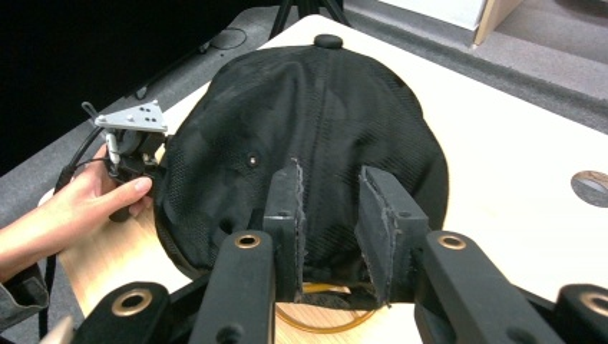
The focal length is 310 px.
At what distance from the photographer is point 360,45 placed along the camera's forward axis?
22.05 inches

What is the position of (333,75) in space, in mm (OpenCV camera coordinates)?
(14, -45, 144)

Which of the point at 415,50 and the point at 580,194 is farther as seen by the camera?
the point at 415,50

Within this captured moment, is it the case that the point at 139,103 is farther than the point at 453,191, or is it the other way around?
the point at 139,103

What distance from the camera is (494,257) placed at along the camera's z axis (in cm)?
32.6

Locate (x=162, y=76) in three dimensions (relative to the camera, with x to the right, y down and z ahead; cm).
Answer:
(-71.9, -49.5, 159.2)

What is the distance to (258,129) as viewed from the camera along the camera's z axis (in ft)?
0.469

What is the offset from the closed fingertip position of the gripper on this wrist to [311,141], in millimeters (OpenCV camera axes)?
(-5, -22, 20)

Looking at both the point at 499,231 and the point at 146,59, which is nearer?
the point at 499,231

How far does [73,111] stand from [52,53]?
0.831ft

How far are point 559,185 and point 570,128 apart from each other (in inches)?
3.84

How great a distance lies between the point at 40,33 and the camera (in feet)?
3.489

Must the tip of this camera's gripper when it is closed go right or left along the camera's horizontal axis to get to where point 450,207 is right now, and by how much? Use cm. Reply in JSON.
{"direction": "right", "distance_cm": 16.5}

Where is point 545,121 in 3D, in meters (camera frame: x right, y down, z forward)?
(0.325, -0.069, 0.413)

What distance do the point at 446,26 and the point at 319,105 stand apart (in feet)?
5.115

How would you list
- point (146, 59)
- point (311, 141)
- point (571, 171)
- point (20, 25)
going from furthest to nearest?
point (146, 59), point (20, 25), point (571, 171), point (311, 141)

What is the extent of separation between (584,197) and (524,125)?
4.48 inches

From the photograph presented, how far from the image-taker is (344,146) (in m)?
0.131

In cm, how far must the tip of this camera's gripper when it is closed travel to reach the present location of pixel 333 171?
2.0

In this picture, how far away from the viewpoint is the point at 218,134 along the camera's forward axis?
5.69 inches

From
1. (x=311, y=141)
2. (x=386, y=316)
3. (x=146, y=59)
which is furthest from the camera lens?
(x=146, y=59)

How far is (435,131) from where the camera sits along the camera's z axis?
429 millimetres

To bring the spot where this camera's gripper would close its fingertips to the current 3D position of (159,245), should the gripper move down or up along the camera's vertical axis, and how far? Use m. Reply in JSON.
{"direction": "down", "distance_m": 0.084}

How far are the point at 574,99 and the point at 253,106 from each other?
1472mm

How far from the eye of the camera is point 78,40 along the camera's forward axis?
115.4 centimetres

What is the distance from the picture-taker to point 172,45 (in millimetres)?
1446

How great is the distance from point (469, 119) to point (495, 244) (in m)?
0.182
